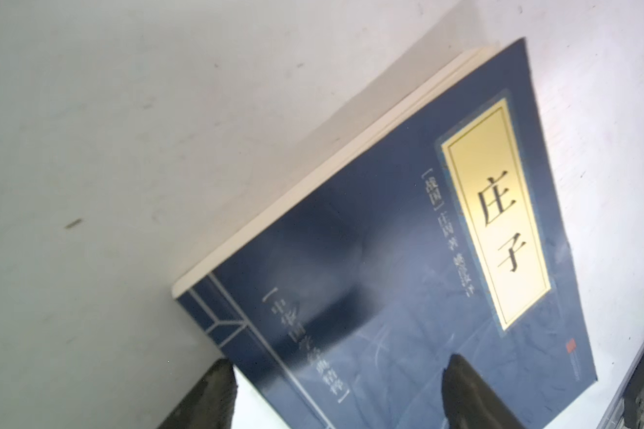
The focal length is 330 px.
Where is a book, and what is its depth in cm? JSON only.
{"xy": [403, 263], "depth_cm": 10.9}
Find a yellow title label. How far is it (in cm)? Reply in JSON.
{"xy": [481, 151], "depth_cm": 11.4}
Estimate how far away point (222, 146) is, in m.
0.086
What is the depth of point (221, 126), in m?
0.085
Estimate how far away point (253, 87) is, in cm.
8.7
